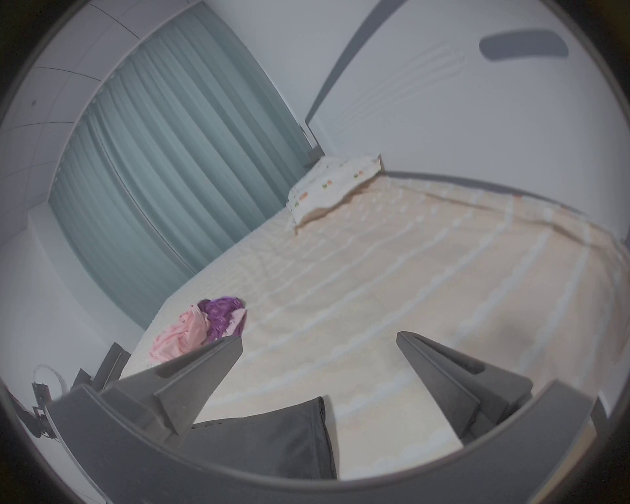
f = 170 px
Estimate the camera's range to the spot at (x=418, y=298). 0.213 m.
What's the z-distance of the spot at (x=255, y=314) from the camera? 0.393 m.
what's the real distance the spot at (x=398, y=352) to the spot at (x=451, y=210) 0.305 m.
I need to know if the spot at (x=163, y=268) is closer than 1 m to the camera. No.
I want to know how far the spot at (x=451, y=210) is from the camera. 0.293 m.
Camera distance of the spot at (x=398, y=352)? 0.175 m.
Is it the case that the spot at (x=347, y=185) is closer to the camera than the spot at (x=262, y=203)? Yes.
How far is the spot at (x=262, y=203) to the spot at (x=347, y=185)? 1.097 m.
